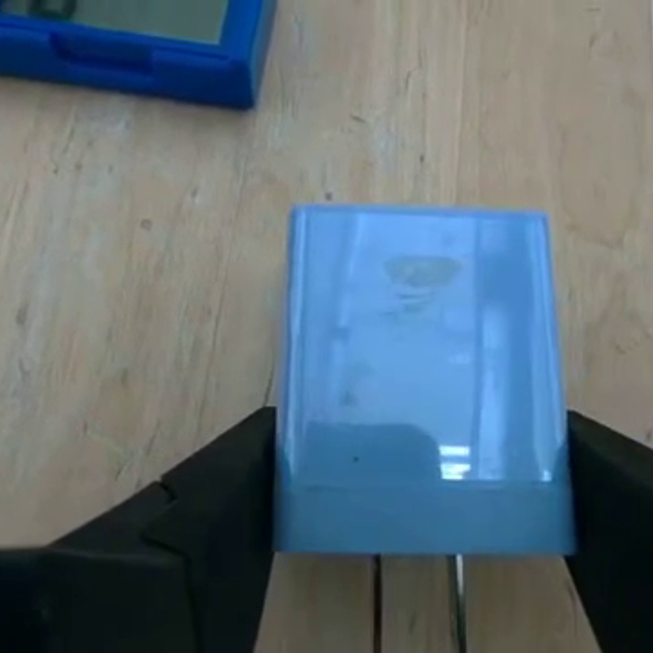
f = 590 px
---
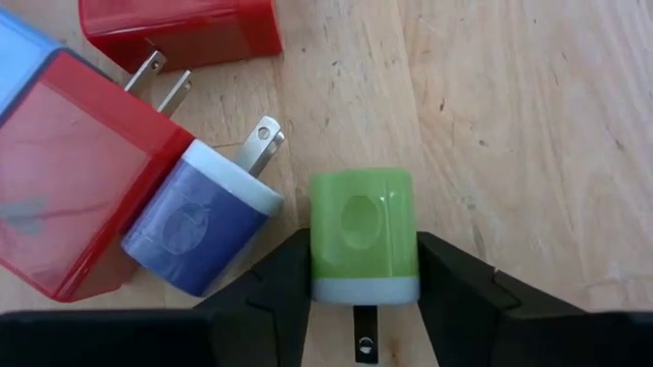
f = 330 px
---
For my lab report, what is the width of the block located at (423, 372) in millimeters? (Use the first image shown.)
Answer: About 42 mm
